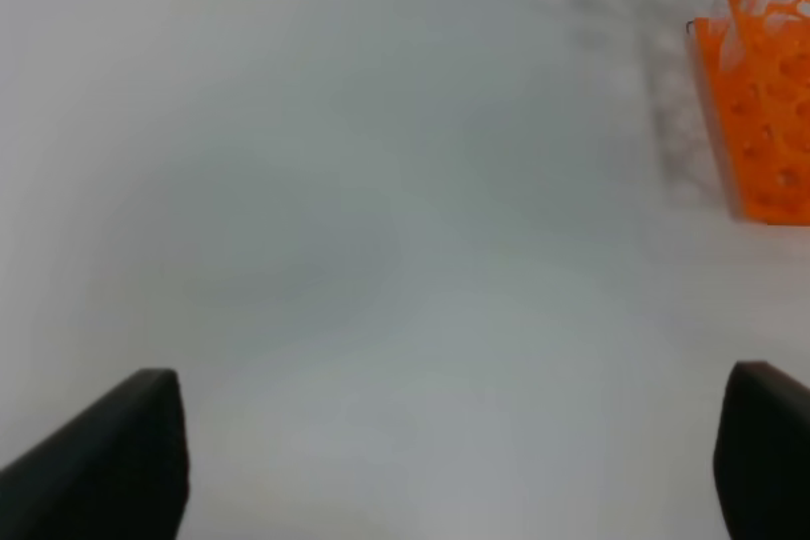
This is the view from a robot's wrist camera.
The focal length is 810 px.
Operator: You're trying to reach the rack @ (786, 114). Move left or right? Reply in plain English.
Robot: Relative to the gripper, the rack @ (786, 114) is on the right.
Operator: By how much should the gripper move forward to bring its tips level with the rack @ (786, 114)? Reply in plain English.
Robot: Counting only the direction the gripper points, the rack @ (786, 114) is ahead of the jaw tips by 346 millimeters.
